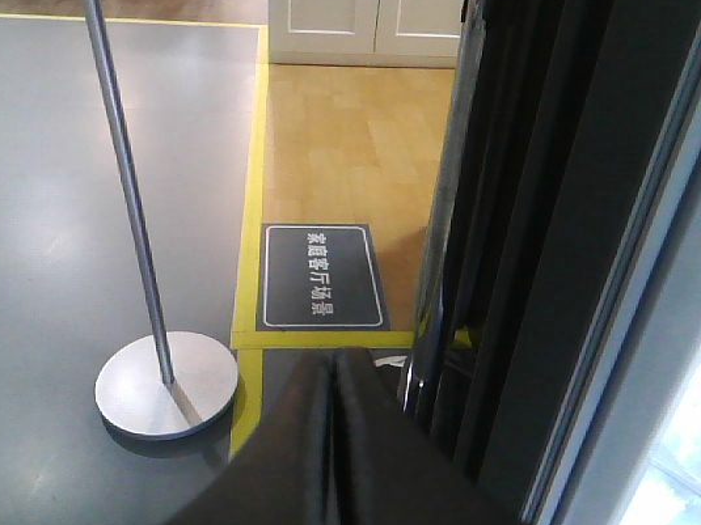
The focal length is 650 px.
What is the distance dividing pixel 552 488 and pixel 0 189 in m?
1.938

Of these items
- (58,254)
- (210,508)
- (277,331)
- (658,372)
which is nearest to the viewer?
(210,508)

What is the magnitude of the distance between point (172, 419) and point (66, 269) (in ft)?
2.032

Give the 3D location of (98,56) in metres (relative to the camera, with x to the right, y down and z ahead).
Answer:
(-0.352, -0.288, 0.888)

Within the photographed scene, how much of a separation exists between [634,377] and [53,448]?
1.118 m

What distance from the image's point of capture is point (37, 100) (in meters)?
2.441

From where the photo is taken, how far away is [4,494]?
43.68 inches

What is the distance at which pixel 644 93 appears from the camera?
0.276 metres

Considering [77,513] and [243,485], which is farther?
[77,513]

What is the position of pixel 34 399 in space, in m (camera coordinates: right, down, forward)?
(-0.619, 0.269, 1.275)

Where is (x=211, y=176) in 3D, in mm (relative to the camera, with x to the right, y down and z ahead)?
(-443, -274, 2038)

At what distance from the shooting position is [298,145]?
2.237 m

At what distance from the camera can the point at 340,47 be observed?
2933 millimetres

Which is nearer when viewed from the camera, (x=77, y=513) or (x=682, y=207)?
(x=682, y=207)

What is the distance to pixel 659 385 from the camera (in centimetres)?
34.5

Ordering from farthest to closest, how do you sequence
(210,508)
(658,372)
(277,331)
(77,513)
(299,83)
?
1. (299,83)
2. (277,331)
3. (77,513)
4. (658,372)
5. (210,508)

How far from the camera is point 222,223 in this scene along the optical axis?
1819 millimetres

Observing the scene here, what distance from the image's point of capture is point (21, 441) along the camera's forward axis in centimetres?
119.7

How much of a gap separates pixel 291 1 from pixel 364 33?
14.20 inches

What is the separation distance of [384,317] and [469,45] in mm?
805

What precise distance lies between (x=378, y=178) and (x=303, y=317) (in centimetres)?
71.2

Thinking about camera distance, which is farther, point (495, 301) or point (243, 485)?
point (495, 301)

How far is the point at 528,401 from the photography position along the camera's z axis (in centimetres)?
38.5
